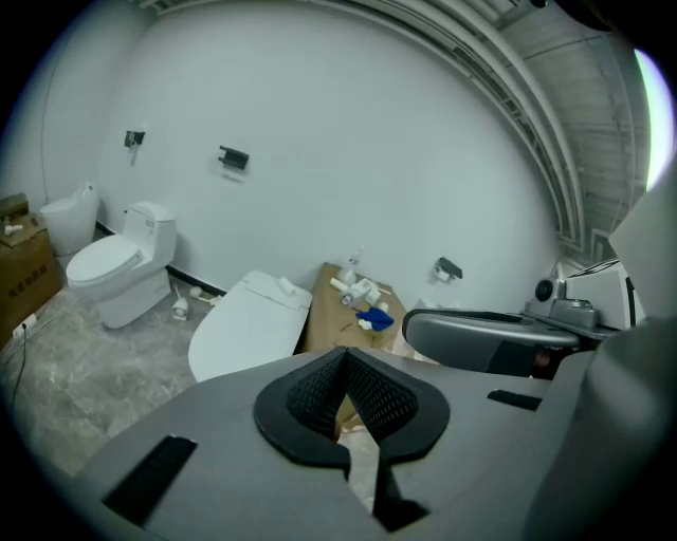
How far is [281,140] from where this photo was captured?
0.783 metres

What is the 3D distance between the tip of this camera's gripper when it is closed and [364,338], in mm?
537

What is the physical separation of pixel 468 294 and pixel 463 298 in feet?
0.212

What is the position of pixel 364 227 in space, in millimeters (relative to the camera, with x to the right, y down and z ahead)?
(148, -290, 1068)

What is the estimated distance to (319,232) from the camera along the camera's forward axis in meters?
1.051

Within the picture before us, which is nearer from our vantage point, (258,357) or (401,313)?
(258,357)

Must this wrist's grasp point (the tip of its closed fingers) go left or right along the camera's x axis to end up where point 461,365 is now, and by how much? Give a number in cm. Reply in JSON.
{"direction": "right", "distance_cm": 5.7}

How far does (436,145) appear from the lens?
0.865 meters

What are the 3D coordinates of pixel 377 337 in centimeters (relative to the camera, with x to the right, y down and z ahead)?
(14.4, 28.4, 63.4)

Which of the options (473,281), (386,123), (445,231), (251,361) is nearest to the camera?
(251,361)

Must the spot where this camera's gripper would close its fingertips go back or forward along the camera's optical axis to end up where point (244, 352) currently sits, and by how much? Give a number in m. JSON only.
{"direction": "forward", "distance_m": 0.368}

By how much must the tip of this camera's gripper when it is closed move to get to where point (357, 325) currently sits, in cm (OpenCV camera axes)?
(5.2, 18.1, 53.7)

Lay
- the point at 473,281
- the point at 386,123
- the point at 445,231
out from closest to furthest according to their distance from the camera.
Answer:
the point at 386,123, the point at 445,231, the point at 473,281

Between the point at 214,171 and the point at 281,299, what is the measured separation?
964mm

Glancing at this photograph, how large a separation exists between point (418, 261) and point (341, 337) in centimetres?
96.1

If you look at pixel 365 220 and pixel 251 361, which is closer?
pixel 251 361

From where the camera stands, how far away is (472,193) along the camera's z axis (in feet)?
3.363

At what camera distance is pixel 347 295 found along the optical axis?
767mm

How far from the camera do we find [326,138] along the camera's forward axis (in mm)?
812

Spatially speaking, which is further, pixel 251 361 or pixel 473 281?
pixel 473 281

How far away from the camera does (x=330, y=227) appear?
41.09 inches

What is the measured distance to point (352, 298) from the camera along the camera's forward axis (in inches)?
30.12

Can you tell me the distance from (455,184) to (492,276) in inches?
45.57

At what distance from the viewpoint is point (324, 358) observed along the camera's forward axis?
9.1 centimetres

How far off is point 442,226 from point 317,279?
1.032 m

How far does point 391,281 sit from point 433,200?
0.701m

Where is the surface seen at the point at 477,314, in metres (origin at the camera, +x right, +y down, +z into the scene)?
(0.114, 0.037, 0.109)
